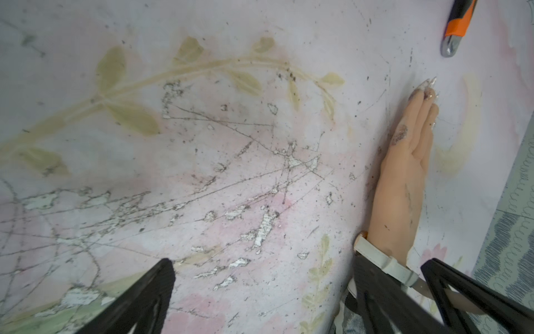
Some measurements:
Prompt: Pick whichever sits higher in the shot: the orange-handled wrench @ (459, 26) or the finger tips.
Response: the orange-handled wrench @ (459, 26)

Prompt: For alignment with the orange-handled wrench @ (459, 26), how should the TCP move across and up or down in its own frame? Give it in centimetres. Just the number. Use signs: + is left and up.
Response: (-24.5, 12.5)

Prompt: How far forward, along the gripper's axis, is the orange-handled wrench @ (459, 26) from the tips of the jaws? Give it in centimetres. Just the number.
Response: 21.7

